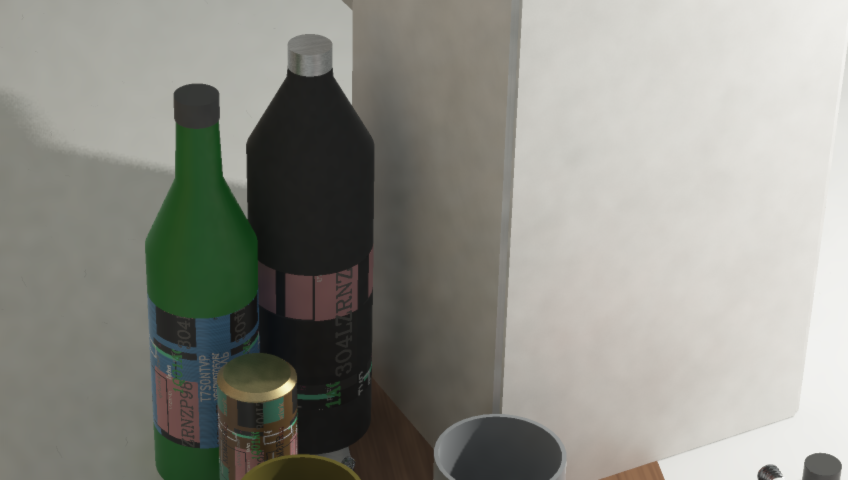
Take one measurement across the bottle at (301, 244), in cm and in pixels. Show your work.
Actual size ≈ 8.1 cm
Edge pixels: (257, 244), (373, 244)
Size in pixels = 373 - 257 = 116 px
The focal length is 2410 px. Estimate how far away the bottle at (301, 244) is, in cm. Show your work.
Depth = focal length × actual size / size in pixels = 2410 × 8.1 / 116 = 168.3 cm
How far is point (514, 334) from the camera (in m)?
1.608
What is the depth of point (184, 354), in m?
1.636
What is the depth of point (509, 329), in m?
1.604
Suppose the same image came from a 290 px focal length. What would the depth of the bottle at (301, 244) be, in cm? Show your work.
Depth = focal length × actual size / size in pixels = 290 × 8.1 / 116 = 20.2 cm
